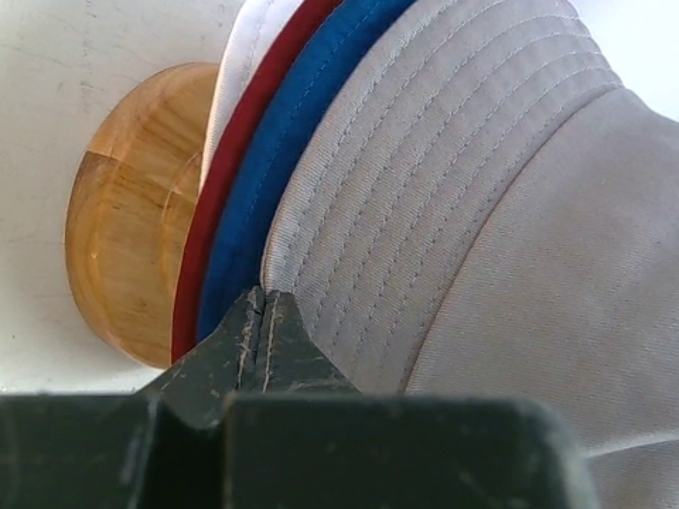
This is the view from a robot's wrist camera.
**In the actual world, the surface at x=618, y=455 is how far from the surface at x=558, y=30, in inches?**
5.1 inches

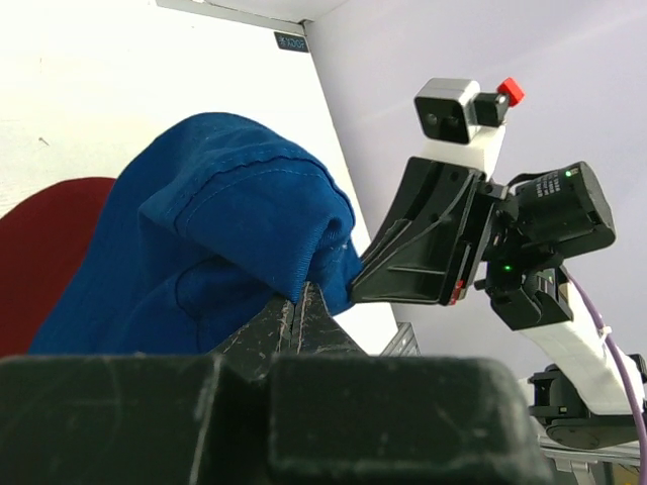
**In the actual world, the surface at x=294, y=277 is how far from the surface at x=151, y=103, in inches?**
18.9 inches

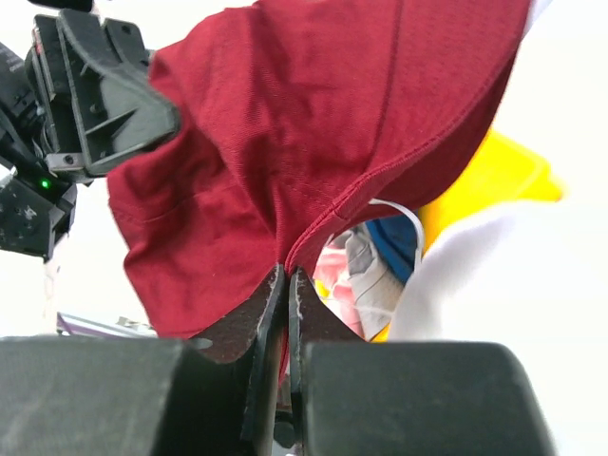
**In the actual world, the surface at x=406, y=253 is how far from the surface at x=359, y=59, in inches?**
14.7 inches

